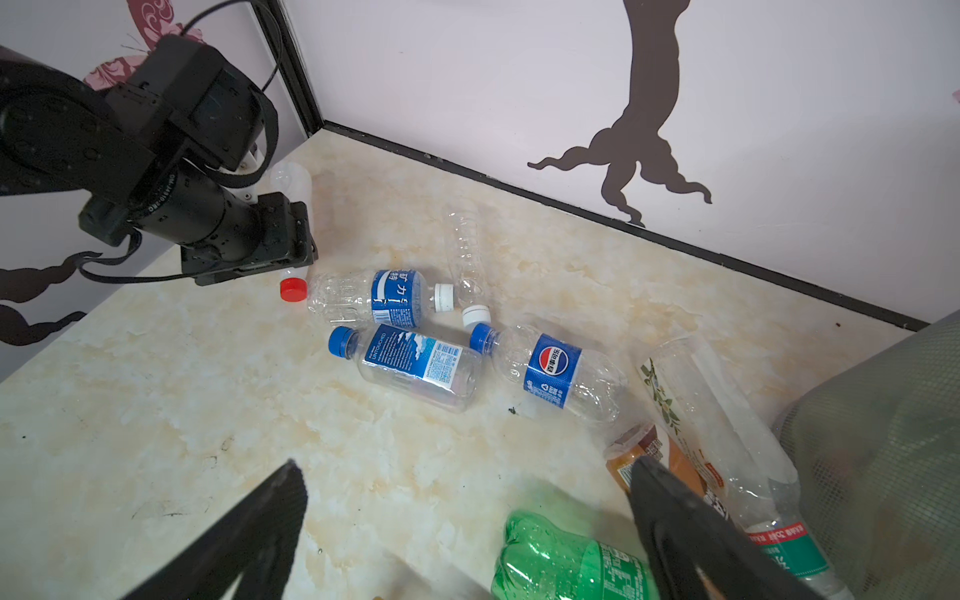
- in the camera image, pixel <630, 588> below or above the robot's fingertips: below
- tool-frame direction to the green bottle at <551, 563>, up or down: down
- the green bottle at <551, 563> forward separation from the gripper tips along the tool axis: 6.9 cm
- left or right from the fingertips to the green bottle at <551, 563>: right
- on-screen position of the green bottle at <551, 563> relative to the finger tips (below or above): below
